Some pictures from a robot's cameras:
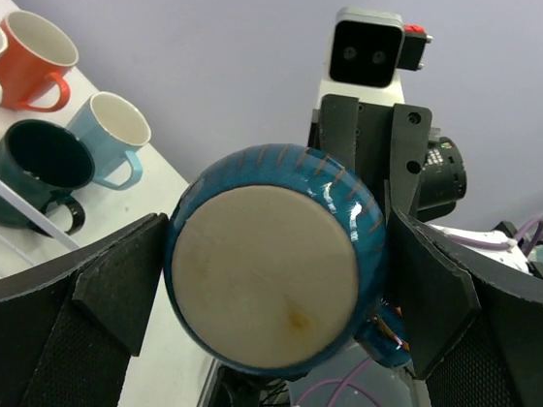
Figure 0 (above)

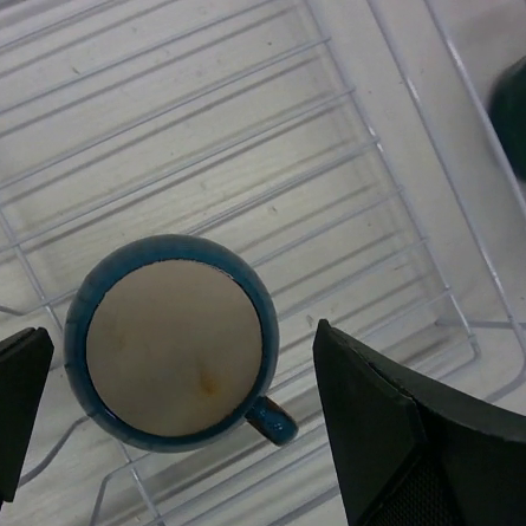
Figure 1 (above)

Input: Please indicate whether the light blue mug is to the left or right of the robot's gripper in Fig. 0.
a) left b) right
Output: a) left
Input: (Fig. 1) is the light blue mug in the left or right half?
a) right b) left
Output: b) left
